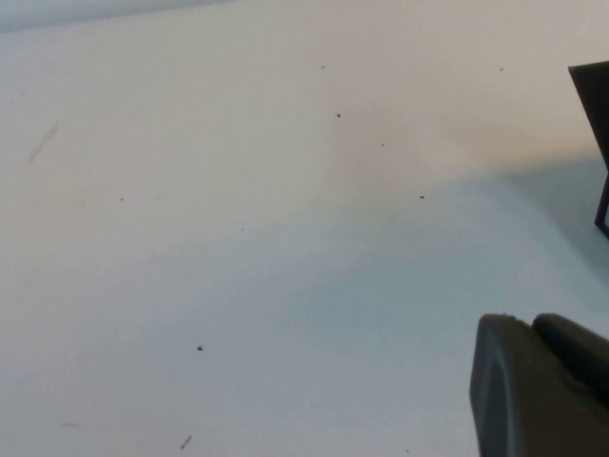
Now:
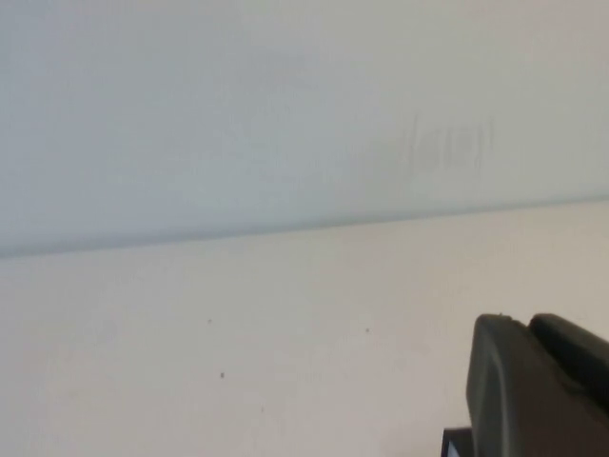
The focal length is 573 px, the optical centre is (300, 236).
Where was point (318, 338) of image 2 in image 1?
[435, 57]
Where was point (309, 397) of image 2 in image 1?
[424, 111]
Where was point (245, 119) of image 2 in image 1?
out of view
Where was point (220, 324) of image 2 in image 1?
[325, 48]
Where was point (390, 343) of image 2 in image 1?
[521, 58]
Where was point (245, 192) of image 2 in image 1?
out of view
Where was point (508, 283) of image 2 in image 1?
out of view
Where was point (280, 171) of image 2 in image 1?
out of view
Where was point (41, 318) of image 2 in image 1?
[143, 49]
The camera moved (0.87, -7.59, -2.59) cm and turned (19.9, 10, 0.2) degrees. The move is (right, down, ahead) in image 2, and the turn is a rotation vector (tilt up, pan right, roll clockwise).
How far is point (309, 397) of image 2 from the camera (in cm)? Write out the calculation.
Same point in image 1: (424, 111)
Lens distortion: small
Without the rotation = (424, 111) rotated by (-19.9, -10, -0.2) degrees = (320, 313)
Shift in y = 313 - 397 = -84 px
Pixels from centre = 313 - 236 = 77 px
Depth = (focal length · move down - pixels from centre · move ahead) / shift = (573 · (-7.59) - 77 · (-2.59)) / (-84) = (-4349.07 - (-199.43)) / (-84) = -4149.64 / (-84) = 49.4 cm
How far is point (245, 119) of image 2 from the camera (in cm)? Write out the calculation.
Same point in image 1: out of view, so can't triangulate
Depth ≈ 73.9 cm
